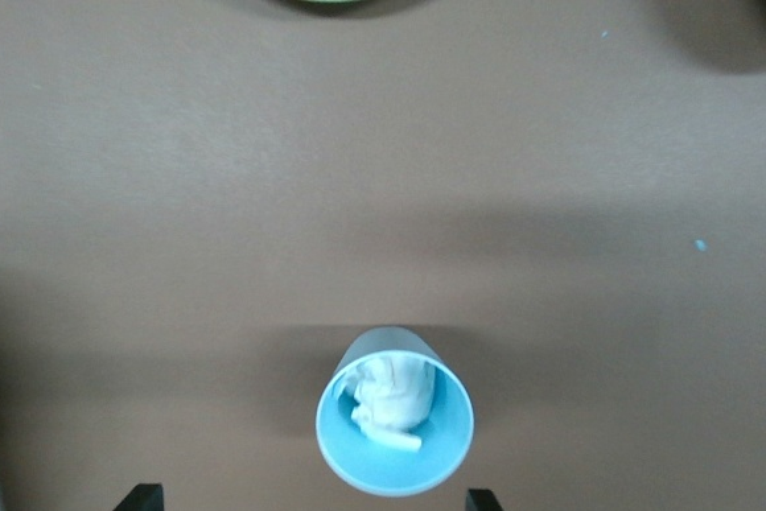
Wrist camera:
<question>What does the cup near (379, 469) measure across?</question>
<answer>About 8.0 centimeters, judging by the image.</answer>
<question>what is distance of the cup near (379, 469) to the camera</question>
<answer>Around 27.5 centimeters.</answer>
